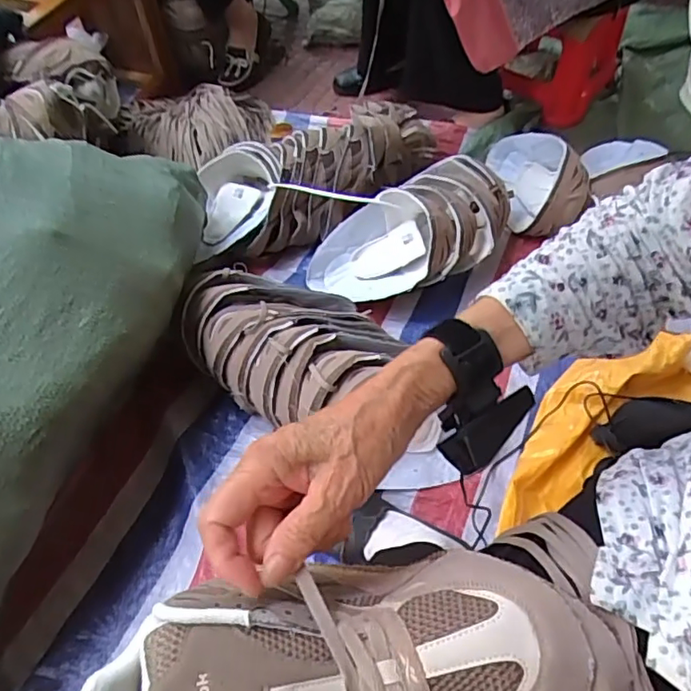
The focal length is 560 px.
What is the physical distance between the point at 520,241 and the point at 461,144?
28.1cm

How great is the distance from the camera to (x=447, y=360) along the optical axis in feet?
1.10

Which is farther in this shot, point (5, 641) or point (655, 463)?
point (5, 641)

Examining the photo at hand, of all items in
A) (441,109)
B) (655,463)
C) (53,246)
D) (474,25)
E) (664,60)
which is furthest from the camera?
(664,60)

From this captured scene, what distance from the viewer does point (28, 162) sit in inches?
27.15

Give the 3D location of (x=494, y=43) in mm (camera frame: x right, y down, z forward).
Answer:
(283, -573, 1070)

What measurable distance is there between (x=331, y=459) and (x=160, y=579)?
0.55 meters

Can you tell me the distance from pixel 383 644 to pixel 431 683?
0.094 feet

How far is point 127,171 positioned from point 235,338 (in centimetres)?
27.9

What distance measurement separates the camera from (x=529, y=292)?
35.4cm

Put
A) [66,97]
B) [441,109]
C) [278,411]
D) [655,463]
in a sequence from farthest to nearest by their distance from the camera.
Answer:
[441,109] → [66,97] → [278,411] → [655,463]

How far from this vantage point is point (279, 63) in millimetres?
1447

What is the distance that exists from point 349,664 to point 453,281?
0.76 m

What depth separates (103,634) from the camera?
0.69 m

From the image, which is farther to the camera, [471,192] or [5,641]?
[471,192]

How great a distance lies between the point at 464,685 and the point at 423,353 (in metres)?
0.17

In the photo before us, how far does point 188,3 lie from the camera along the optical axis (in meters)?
1.14

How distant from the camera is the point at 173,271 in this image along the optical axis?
0.77 metres

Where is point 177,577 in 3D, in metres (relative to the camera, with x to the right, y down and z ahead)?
(-0.217, 0.300, 0.731)

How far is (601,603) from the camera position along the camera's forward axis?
311 millimetres

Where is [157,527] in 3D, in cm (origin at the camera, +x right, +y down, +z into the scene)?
(-25.7, 24.8, 76.9)

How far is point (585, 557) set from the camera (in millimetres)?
330

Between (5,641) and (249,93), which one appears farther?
(249,93)
